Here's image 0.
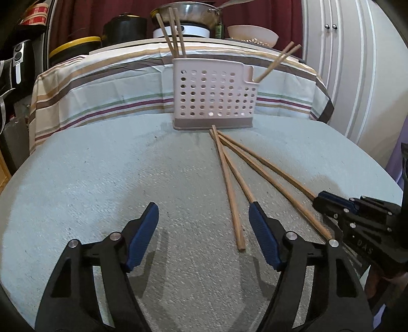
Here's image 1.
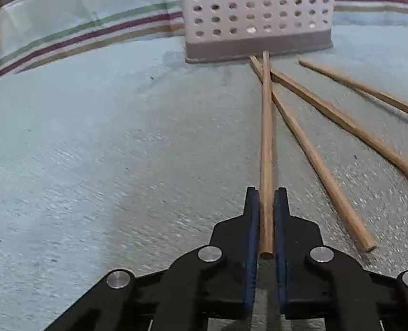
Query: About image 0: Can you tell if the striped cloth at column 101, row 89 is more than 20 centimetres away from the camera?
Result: yes
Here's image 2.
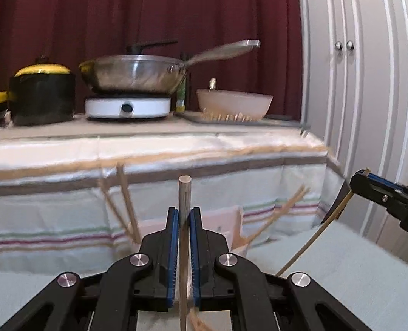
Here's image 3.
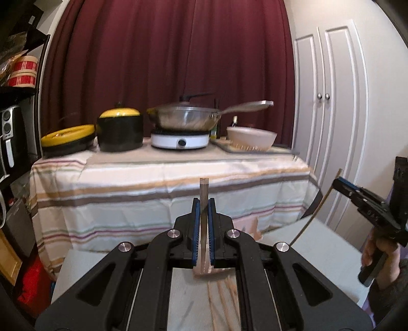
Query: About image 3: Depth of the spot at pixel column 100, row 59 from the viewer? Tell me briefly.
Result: Somewhere near 62.6 centimetres.
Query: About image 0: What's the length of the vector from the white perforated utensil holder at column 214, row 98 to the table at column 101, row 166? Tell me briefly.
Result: Close to 23.7 centimetres.
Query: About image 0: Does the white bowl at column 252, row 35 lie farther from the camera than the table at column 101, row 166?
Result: yes
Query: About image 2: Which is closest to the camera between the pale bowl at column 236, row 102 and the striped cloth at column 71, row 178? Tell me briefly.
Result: The striped cloth is nearer.
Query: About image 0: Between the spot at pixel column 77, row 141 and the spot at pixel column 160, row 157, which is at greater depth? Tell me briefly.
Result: Farther: the spot at pixel column 77, row 141
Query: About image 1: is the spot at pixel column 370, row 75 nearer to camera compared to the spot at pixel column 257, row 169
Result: no
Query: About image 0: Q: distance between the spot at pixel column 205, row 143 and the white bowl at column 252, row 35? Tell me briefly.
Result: They're about 54.3 centimetres apart.
